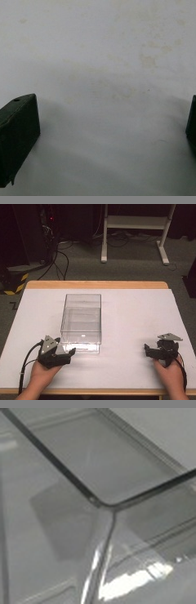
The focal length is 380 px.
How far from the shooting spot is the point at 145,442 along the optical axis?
0.257 meters

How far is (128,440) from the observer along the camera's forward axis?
0.842 feet

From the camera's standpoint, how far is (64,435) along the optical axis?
0.251 m

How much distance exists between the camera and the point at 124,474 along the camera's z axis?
23.1 cm
